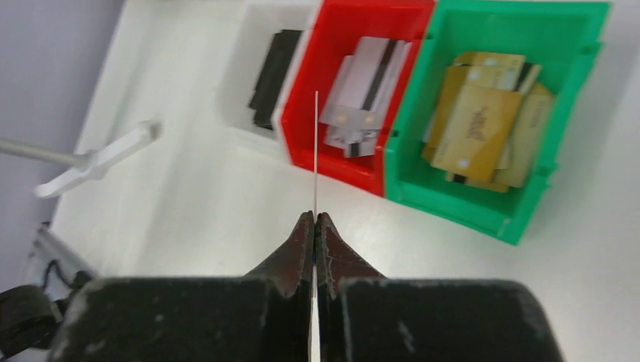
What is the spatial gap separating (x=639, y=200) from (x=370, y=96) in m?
0.25

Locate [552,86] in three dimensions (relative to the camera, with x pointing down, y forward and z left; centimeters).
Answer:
(-8.4, 29.1, -20.6)

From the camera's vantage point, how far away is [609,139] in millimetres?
275

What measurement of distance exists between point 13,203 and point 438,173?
84.2 cm

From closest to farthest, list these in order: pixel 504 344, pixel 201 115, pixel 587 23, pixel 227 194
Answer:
1. pixel 504 344
2. pixel 587 23
3. pixel 227 194
4. pixel 201 115

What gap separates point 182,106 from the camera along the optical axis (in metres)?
0.55

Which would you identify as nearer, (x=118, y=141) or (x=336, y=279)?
(x=336, y=279)

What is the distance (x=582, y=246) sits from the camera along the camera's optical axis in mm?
273

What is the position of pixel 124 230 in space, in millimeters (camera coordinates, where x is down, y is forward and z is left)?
(88, 579, 347)

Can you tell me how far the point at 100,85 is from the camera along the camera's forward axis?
2.279 feet

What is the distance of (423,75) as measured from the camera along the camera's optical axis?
28.1cm

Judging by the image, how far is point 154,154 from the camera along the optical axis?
569 mm

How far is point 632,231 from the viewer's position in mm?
260

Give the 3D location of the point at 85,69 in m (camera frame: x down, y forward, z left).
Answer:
(-0.243, 0.707, 0.510)

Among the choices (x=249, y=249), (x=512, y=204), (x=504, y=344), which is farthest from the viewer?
(x=249, y=249)

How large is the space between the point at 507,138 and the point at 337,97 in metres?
0.18

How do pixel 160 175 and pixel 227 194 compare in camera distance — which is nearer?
pixel 227 194

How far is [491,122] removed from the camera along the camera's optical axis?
301 mm

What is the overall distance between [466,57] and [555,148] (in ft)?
0.46

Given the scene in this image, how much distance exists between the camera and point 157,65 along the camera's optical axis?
1.987ft

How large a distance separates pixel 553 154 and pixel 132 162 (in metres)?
0.63

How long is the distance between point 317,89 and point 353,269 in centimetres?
31.2
